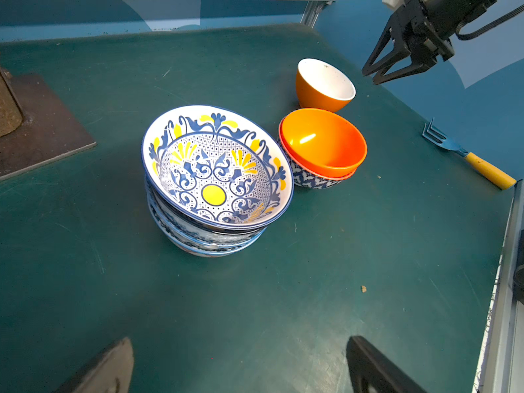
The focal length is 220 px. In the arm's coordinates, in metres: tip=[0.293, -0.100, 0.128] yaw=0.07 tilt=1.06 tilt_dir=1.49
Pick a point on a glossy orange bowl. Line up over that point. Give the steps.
Glossy orange bowl: at (324, 142)
Going straight down, the gripper lands at: (206, 352)
Offset right in the picture: about 0.143 m
Offset up in the picture: about 0.240 m
Picture right, in the arm's axes = (cos(yaw), sin(yaw)) = (cos(0.07), sin(0.07)) = (0.998, 0.070)
Picture up, in the arm's axes = (-sin(yaw), cos(yaw)) = (-0.070, 0.998)
Move = offset right * picture right + offset up * picture up = 0.143 * (0.998, 0.070) + 0.240 * (-0.070, 0.998) = (0.126, 0.250) m
New position = tip + move = (0.293, -0.100) + (0.126, 0.250) = (0.419, 0.150) m
Length of the move = sqrt(0.126^2 + 0.250^2) = 0.280 m
Lined up already (within 0.02 m)? 0.280 >= 0.02, so no
